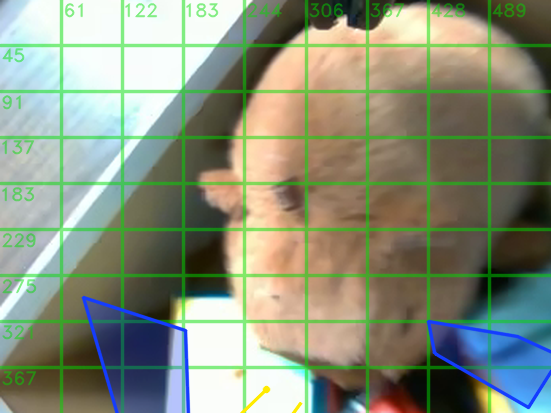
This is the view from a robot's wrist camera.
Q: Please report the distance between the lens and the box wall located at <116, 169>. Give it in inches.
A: 5.8 inches
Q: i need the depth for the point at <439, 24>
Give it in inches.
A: 5.3 inches
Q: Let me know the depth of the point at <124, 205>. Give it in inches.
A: 6.0 inches
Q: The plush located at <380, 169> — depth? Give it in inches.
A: 5.1 inches
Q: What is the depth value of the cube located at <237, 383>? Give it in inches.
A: 7.2 inches
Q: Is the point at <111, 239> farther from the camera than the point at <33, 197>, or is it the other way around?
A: The point at <33, 197>
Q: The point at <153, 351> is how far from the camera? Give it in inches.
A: 8.9 inches
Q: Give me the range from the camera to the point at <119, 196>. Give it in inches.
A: 5.9 inches
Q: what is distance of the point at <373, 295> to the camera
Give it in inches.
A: 5.2 inches
